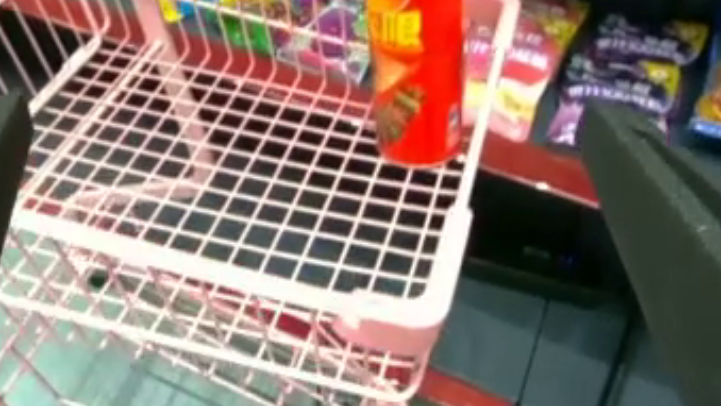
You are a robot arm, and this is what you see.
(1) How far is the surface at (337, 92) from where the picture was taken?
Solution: 773 millimeters
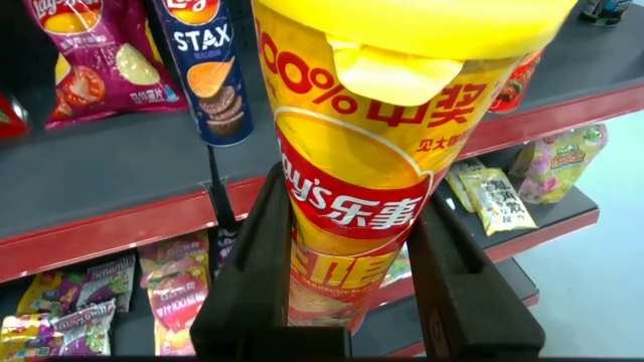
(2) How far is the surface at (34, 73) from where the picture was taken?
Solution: 489 millimeters
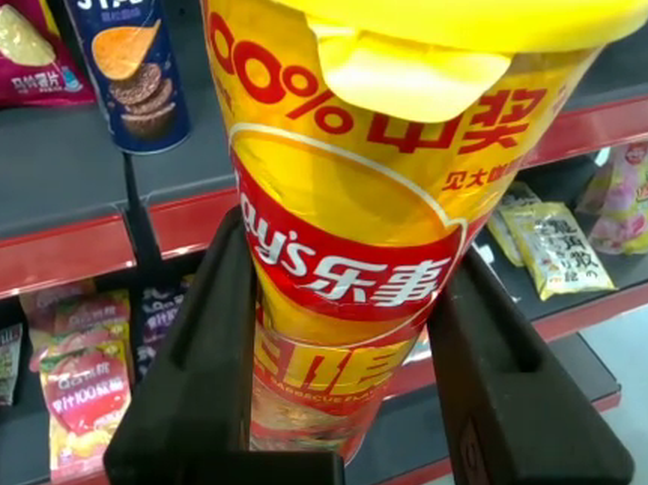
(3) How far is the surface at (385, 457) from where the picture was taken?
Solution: 1026 millimeters
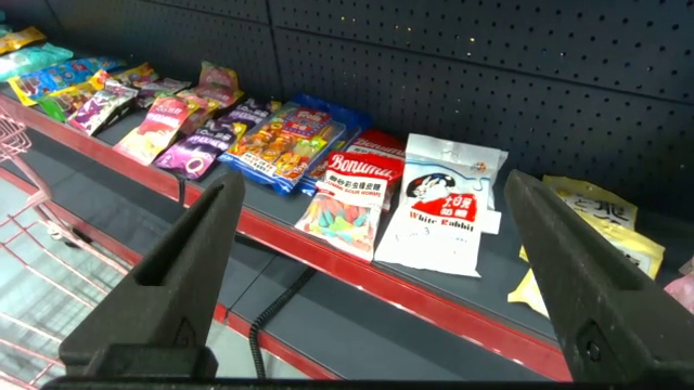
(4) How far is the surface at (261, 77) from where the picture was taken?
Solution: 781 millimeters
